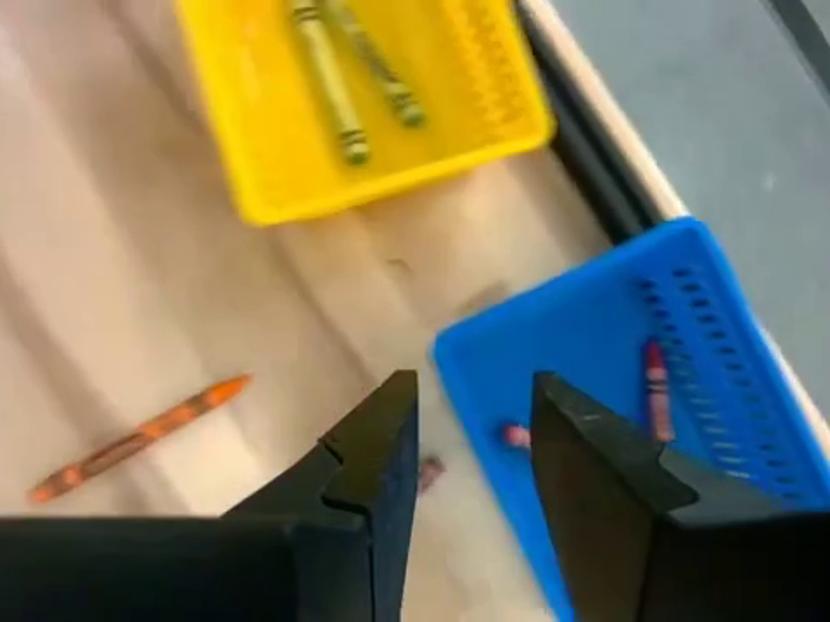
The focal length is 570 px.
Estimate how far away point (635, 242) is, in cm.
20.3
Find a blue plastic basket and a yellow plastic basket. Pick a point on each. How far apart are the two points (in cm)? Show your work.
Blue plastic basket: pixel (713, 329), depth ~ 22.0 cm
Yellow plastic basket: pixel (280, 182), depth ~ 24.2 cm
Gap in the image plane ~ 18.6 cm
Depth gap = 24.2 - 22.0 = 2.2 cm
Straight-line distance = sqrt(gap in the image plane**2 + depth gap**2) = sqrt(18.6**2 + 2.2**2) = 18.7 cm
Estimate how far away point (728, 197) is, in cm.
117.9
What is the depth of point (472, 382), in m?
0.244
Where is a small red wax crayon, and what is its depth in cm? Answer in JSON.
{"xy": [656, 389], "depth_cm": 25.1}
